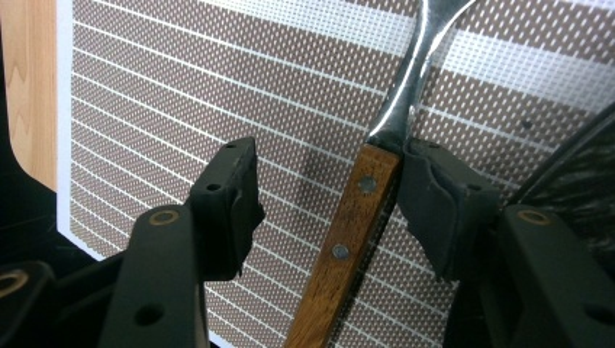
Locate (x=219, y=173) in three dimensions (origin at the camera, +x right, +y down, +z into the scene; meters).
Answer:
(-0.023, 0.000, 0.081)

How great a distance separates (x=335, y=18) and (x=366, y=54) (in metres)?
0.02

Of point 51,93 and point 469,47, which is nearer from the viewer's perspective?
point 469,47

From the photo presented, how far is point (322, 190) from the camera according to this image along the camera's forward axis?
0.12m

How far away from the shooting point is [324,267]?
11.7 centimetres

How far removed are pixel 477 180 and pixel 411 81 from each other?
1.53 inches

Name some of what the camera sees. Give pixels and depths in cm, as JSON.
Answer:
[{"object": "riveted wooden handle", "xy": [348, 232], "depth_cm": 10.9}, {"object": "brown-striped mat", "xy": [182, 86], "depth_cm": 13.9}]

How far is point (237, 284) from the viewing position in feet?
0.50

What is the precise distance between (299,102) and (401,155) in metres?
0.04

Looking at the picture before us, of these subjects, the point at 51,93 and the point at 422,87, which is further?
the point at 51,93

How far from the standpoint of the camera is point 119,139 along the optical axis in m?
0.17

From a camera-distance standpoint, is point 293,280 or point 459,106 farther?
point 293,280

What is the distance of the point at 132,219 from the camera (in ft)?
0.58

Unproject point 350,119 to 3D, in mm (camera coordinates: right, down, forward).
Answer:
(15, -19, 110)

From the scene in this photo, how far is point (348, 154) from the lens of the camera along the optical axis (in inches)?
4.46

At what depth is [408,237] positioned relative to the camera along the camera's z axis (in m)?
0.11

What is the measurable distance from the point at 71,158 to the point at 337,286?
177mm

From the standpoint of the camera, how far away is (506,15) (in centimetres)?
8.5
